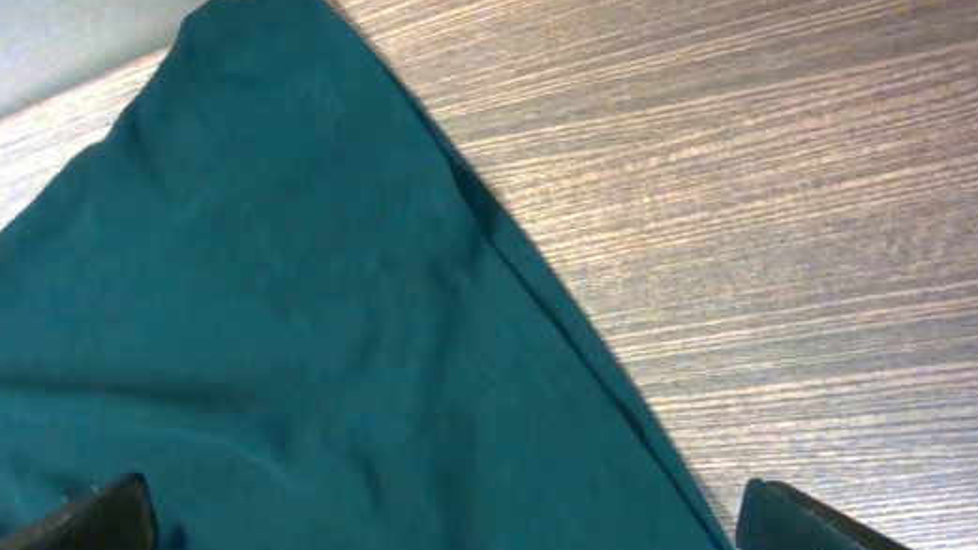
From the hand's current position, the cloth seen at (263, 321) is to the left.
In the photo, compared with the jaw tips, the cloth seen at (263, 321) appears higher.
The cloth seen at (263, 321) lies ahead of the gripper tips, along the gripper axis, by 20.1cm.
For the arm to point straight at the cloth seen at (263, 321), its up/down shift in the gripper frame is 7.5cm down.
